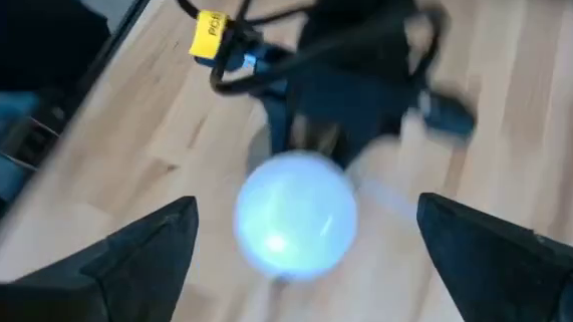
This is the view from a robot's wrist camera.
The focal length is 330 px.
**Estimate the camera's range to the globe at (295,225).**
142 millimeters.

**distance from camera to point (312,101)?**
153 millimeters.

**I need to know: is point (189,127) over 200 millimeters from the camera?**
Yep.

